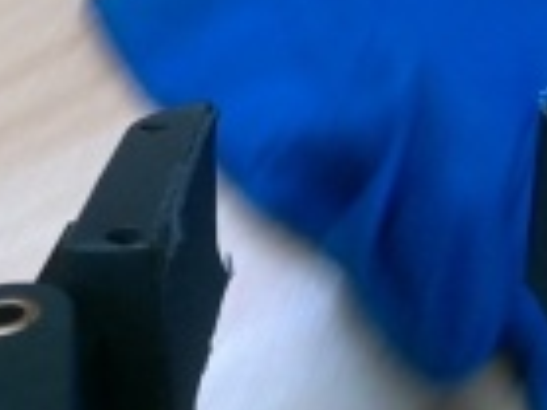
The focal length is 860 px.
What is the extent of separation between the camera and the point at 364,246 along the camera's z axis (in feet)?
0.500

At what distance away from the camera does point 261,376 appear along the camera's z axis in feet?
0.483

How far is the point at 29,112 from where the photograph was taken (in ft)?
0.608

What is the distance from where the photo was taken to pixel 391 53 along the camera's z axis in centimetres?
16.9

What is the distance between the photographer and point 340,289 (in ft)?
0.499

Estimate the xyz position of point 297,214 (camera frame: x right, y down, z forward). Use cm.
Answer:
(0.4, 0.2, 16.0)

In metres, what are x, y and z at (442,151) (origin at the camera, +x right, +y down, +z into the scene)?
(0.031, -0.010, 0.157)

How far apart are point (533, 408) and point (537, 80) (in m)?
0.063

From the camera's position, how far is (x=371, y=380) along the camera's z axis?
0.143 meters

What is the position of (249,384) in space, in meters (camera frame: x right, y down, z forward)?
(-0.004, 0.030, 0.147)

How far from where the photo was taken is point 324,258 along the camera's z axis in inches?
6.11

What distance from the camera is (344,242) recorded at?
0.508ft

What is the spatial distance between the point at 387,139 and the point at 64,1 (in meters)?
0.089

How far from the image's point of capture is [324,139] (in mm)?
162
